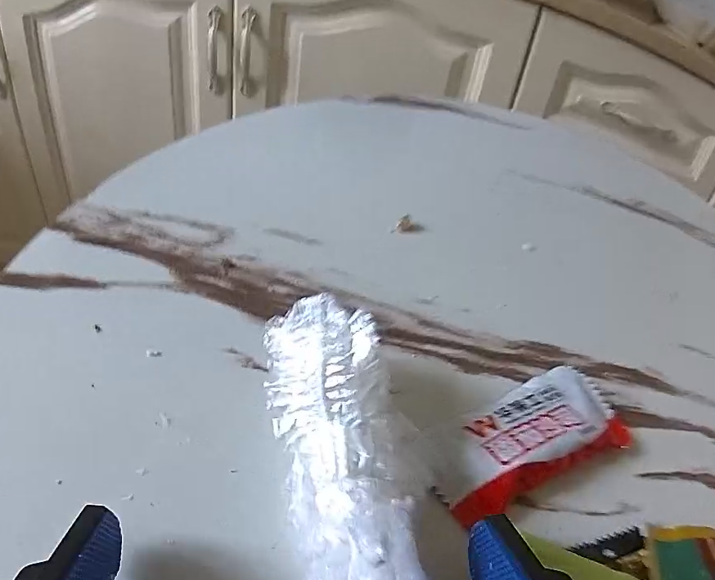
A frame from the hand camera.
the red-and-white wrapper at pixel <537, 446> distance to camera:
15.3 centimeters
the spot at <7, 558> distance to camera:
10.0 centimeters
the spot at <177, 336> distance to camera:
16.4 centimeters
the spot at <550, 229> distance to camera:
25.3 centimeters
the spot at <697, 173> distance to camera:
69.4 centimeters
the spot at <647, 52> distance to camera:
59.0 centimeters
